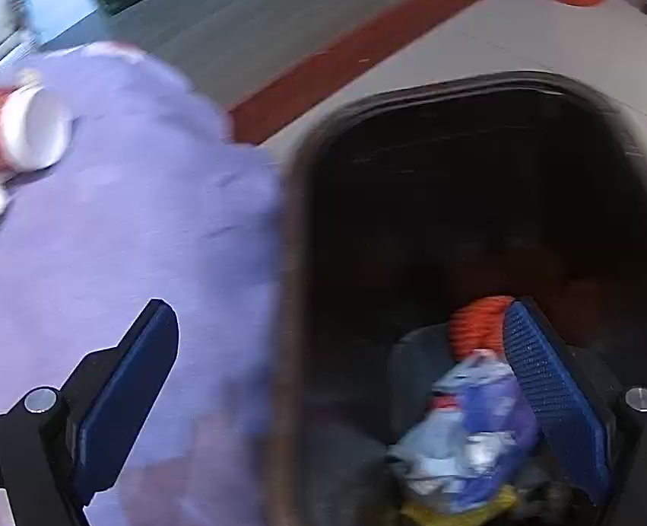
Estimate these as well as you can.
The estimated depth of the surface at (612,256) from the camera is 26 centimeters.
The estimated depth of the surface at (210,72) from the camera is 131 centimeters.
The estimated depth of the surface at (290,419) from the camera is 19 centimeters.
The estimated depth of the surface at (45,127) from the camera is 30 centimeters.
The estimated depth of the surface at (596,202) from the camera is 27 centimeters.
